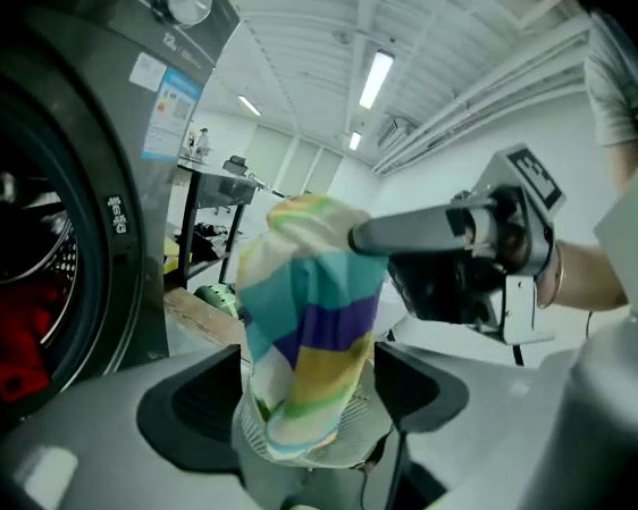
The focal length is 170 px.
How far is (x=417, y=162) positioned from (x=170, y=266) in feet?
12.75

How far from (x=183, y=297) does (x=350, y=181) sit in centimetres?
508.8

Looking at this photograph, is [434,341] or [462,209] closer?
[462,209]

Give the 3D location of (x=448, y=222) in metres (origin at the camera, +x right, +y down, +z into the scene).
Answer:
(0.097, -0.025, 0.111)

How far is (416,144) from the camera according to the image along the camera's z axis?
97.04 inches

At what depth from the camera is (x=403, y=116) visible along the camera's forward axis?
2264 millimetres

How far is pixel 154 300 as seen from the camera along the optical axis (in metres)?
0.24

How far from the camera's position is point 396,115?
232.9cm

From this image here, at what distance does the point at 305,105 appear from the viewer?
10.394 ft

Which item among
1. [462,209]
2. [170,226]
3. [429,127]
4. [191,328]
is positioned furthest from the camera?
[429,127]

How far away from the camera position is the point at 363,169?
4.78 meters

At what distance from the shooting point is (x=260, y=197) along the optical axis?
3.01 m

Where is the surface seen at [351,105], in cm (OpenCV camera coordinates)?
(57.7, -256.5, 237.8)

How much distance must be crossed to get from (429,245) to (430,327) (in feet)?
4.78

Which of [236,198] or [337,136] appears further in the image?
[337,136]

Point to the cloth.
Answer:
[311, 333]

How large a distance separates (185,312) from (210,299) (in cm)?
18.9

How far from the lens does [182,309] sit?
22.76 inches
